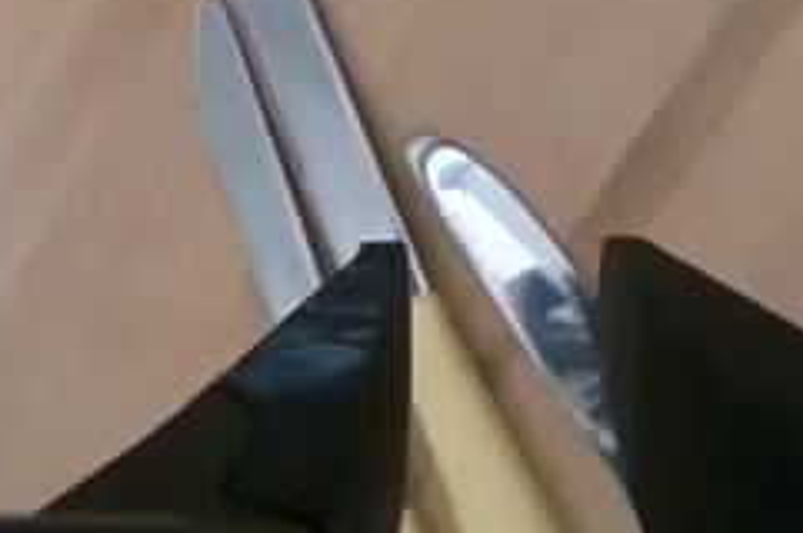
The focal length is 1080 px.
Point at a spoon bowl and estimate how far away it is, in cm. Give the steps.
Position in the image: (504, 271)
Opposite edges: (503, 315), (575, 267)
Size in pixels = sqrt((575 - 503)^2 + (315 - 267)^2) = 87 px
True size: about 1.6 cm
Depth = focal length * true size / size in pixels = 1080 * 1.6 / 87 = 19.9 cm
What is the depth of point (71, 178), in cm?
23.8
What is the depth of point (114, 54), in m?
0.23
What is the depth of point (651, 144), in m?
0.19
